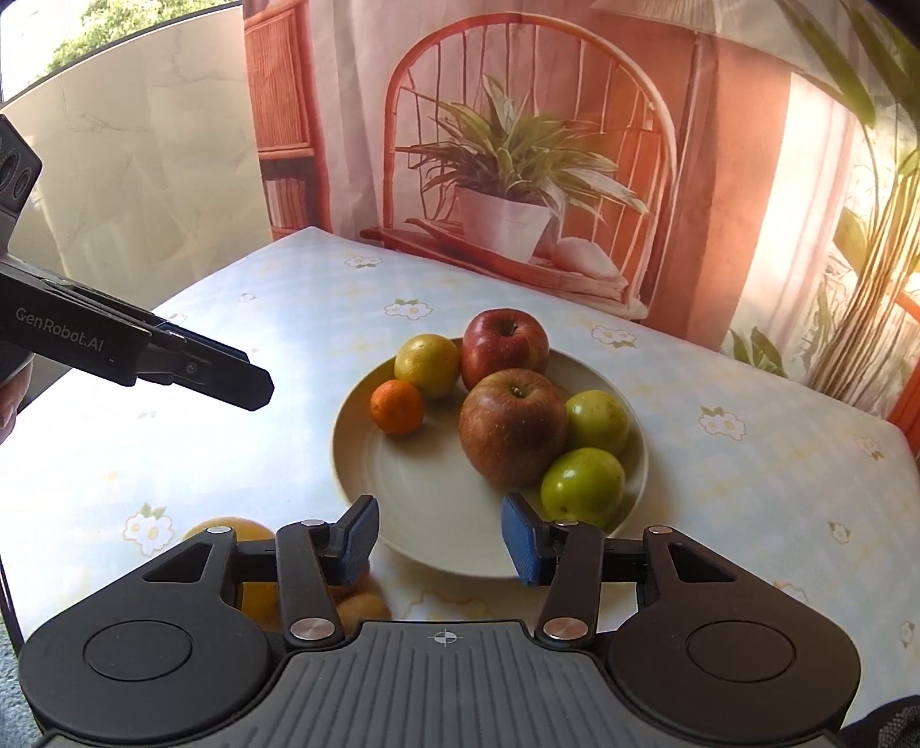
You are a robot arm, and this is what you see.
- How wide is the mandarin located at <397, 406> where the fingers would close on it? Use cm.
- Approximately 3.5 centimetres.
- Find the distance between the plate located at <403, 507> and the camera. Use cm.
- 24.5 centimetres, roughly.
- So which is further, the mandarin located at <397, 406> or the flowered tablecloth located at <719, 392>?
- The flowered tablecloth lies farther out.
